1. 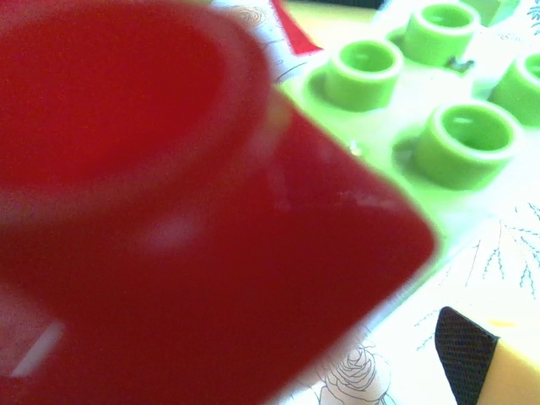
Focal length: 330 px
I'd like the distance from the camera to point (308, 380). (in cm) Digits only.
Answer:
12
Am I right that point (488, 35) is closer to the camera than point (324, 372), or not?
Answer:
No.
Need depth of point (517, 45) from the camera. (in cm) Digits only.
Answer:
23
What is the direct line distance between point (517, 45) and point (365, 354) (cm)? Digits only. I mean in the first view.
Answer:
25
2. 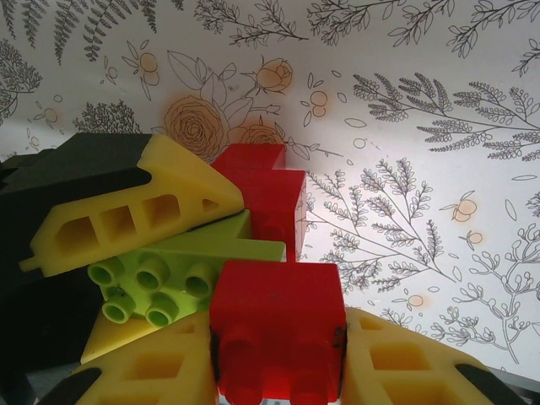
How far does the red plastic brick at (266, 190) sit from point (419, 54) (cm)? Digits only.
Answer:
10
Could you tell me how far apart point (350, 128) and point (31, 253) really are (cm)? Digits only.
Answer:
15
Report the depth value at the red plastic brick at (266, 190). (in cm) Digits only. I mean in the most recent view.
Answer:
13
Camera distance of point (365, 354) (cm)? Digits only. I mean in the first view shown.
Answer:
12
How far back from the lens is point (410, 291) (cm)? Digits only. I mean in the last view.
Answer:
21
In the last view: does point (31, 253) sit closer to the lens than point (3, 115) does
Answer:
Yes.
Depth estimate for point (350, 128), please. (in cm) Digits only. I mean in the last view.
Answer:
18
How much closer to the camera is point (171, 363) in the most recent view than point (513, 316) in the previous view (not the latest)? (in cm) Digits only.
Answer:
7
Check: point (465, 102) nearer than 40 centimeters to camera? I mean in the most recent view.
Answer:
Yes.
